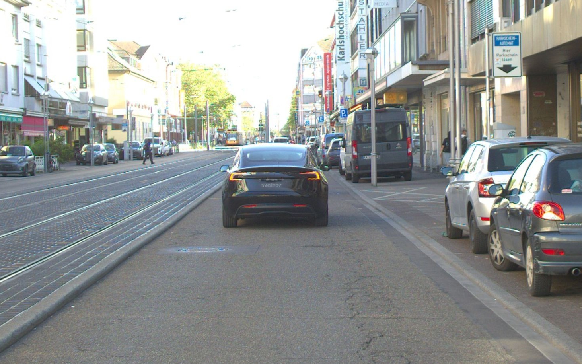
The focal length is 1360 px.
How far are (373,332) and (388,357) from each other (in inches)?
48.2

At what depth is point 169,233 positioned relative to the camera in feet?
70.4

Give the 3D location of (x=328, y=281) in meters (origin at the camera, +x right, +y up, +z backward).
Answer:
(0.41, -1.07, -14.80)

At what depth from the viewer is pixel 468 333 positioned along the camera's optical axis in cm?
1098

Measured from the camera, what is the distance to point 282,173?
73.5ft

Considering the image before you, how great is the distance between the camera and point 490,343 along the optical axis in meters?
10.5

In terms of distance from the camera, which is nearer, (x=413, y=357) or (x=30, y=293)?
(x=413, y=357)

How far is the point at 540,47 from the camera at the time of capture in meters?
26.2

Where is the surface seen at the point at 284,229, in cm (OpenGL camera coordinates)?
(-11, -80, -2315)

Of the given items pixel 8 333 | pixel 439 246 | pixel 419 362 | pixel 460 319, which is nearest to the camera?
pixel 419 362

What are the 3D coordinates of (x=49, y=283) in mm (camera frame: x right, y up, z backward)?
(-2456, -1030, -13887)

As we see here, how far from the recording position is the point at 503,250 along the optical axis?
15.4 metres

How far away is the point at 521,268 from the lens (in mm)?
15195

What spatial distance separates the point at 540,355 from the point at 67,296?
481cm

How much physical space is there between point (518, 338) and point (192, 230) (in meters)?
13.0

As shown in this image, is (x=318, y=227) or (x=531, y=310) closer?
(x=531, y=310)

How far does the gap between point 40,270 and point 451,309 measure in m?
5.31

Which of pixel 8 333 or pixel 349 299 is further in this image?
pixel 349 299

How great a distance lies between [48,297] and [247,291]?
220cm

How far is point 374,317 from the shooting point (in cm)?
1187

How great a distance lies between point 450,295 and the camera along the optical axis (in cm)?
1359

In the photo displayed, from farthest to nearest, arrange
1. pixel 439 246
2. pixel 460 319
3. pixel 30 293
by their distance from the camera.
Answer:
pixel 439 246
pixel 30 293
pixel 460 319

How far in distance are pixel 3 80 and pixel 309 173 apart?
193 feet
